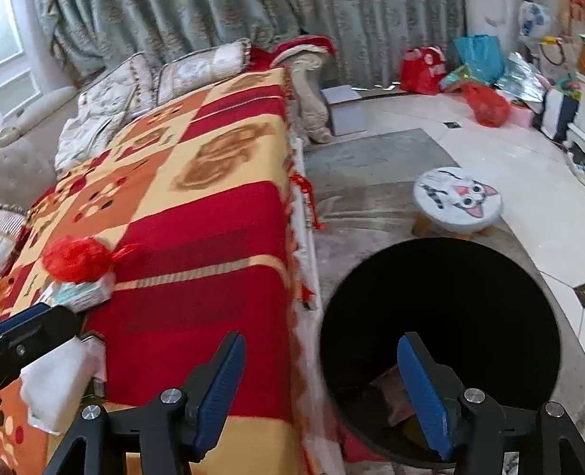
**Question:** how far away is the surface at column 470, row 192 from the camera in this shot
a: 1016 mm b: 699 mm
**Answer:** b: 699 mm

**Question:** how far between the surface at column 145, row 103 and the surface at column 397, row 229
a: 1708 mm b: 3668 mm
**Answer:** a: 1708 mm

**Question:** Work out how far the surface at column 210, row 242 is from the camera's viewpoint.
a: 308 mm b: 643 mm c: 445 mm
**Answer:** a: 308 mm

**Question:** What is the depth value of the surface at column 397, row 229?
a: 168 mm b: 294 mm c: 898 mm d: 514 mm
**Answer:** c: 898 mm

**Question:** Which one is more distant from the lens: the surface at column 443, row 213 or the surface at column 145, row 103?
a: the surface at column 443, row 213 b: the surface at column 145, row 103
**Answer:** b: the surface at column 145, row 103

**Question:** Order the surface at column 489, row 239 and the surface at column 218, row 220 by distance to the camera: which is closest?
a: the surface at column 218, row 220 b: the surface at column 489, row 239
**Answer:** a: the surface at column 218, row 220

